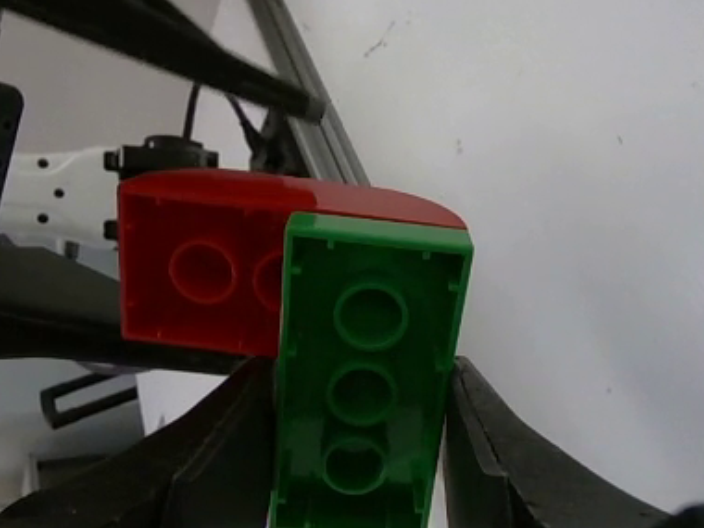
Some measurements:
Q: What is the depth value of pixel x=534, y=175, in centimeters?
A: 36.3 centimeters
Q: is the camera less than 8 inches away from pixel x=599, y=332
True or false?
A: false
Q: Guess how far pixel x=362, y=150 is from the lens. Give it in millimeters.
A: 520 millimeters
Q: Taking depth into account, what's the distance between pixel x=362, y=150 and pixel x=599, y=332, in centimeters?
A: 24.9 centimeters
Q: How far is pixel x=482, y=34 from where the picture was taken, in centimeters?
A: 40.2 centimeters
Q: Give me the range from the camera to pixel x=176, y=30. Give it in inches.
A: 5.5 inches
